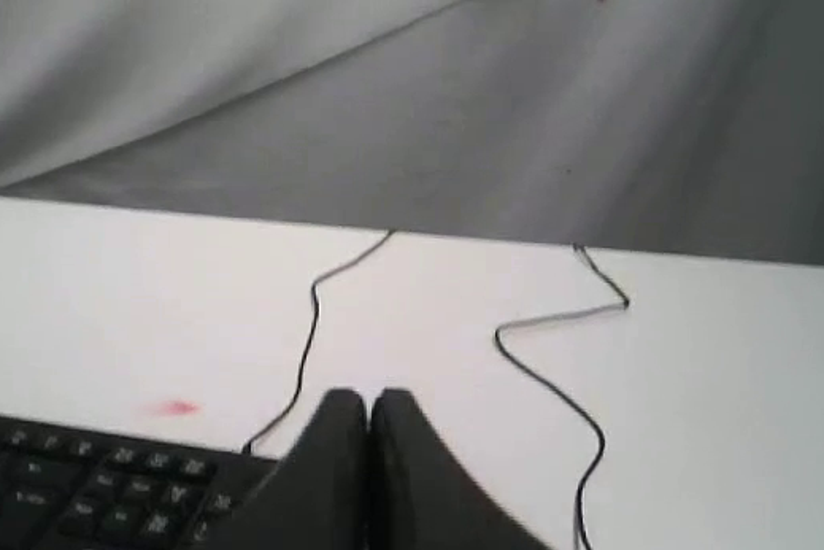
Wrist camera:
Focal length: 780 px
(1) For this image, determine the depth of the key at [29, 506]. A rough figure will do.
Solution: It's roughly 36 cm from the lens.
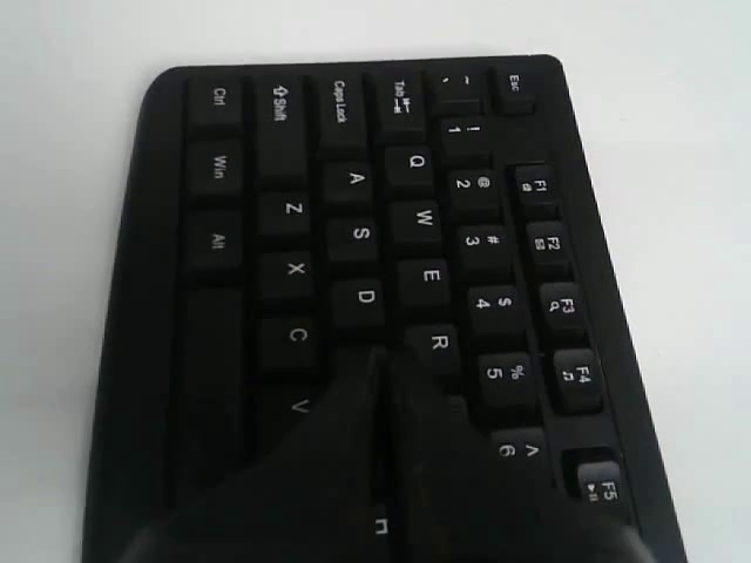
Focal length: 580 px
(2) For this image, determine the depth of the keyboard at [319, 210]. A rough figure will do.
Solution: It's roughly 17 cm from the lens.
